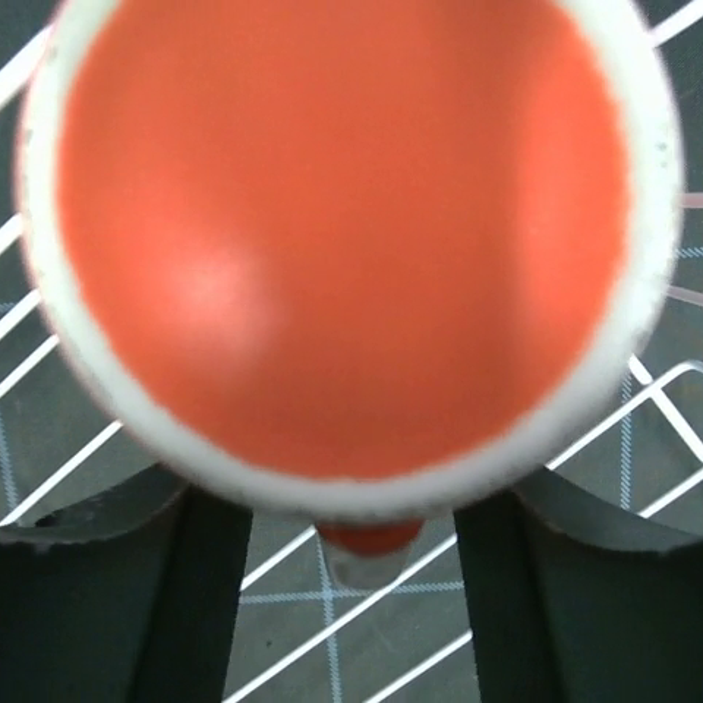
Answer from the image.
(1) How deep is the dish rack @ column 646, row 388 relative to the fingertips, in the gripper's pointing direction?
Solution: 2.8cm.
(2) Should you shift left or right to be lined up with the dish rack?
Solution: Right.
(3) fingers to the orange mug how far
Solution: 10.3cm.
